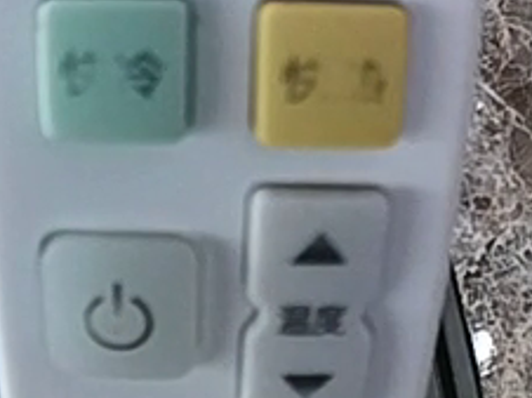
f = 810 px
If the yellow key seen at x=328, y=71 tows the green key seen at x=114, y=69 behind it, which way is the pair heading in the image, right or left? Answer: right
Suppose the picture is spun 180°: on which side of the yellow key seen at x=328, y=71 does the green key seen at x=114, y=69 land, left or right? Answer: right
